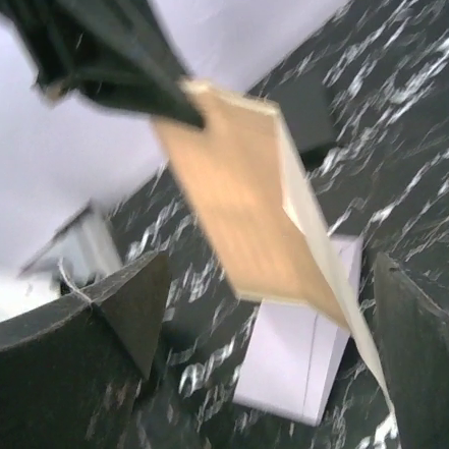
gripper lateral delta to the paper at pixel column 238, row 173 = 0.9 inches left
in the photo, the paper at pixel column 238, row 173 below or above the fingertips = above
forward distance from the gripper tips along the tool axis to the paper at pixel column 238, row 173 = 3.9 inches
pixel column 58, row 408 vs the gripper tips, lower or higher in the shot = lower
